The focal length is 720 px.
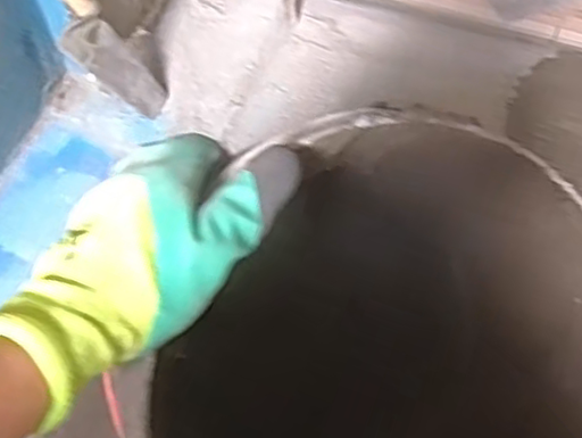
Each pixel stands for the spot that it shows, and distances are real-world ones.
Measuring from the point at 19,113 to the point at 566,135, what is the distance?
2.248ft

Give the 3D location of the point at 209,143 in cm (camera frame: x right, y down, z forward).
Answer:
(-4.4, -4.2, 40.2)

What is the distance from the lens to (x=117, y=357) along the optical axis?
0.343 metres

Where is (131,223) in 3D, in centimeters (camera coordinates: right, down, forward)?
(-7.4, 0.1, 35.0)

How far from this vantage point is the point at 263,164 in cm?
36.8

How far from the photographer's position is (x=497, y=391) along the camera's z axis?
57.5 centimetres

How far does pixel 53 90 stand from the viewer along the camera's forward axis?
36.86 inches

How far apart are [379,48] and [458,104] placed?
139 millimetres

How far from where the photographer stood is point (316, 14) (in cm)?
101.3

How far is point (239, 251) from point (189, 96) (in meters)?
0.620

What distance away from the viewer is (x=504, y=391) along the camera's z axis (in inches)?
22.44

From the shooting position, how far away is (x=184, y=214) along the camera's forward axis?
349 millimetres

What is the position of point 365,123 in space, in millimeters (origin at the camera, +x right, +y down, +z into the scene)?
(41, -53, 392)

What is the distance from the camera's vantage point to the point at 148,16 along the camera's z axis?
3.350ft

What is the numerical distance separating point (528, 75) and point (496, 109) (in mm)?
72

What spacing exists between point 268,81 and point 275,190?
626 mm

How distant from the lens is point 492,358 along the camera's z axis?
0.594m
